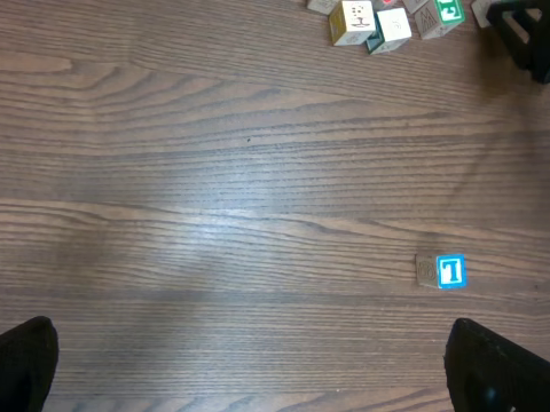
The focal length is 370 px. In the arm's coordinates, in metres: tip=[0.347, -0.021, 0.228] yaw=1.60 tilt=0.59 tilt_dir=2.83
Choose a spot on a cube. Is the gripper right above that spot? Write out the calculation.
Cube: at (393, 33)
Going straight down, the gripper lands at: (184, 269)
Offset right in the image ≈ 0.187 m
Offset up in the image ≈ 0.223 m
Image right, in the arm's axes = (cos(yaw), sin(yaw)) = (cos(1.60), sin(1.60)) = (-0.029, 1.000)
Image up, in the arm's axes = (-sin(yaw), cos(yaw)) = (-1.000, -0.029)
Move = offset right × image right + offset up × image up = 0.187 × (-0.029, 1.000) + 0.223 × (-1.000, -0.029) = (-0.228, 0.181) m
Goal = tip + move = (0.347, -0.021) + (-0.228, 0.181) = (0.119, 0.160) m
Distance to move = √((-0.228)² + 0.181²) = 0.291 m
Lined up (within 0.02 m)? 0.291 ≥ 0.02, so no
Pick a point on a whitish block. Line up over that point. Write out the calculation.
Whitish block: at (352, 17)
Going straight down, the gripper lands at: (184, 269)
Offset right in the image ≈ 0.144 m
Offset up in the image ≈ 0.232 m
Image right, in the arm's axes = (cos(yaw), sin(yaw)) = (cos(1.60), sin(1.60)) = (-0.029, 1.000)
Image up, in the arm's axes = (-sin(yaw), cos(yaw)) = (-1.000, -0.029)
Move = offset right × image right + offset up × image up = 0.144 × (-0.029, 1.000) + 0.232 × (-1.000, -0.029) = (-0.236, 0.137) m
Goal = tip + move = (0.347, -0.021) + (-0.236, 0.137) = (0.111, 0.116) m
Distance to move = √((-0.236)² + 0.137²) = 0.273 m
Lined up before moving (within 0.02 m)? 0.273 ≥ 0.02, so no
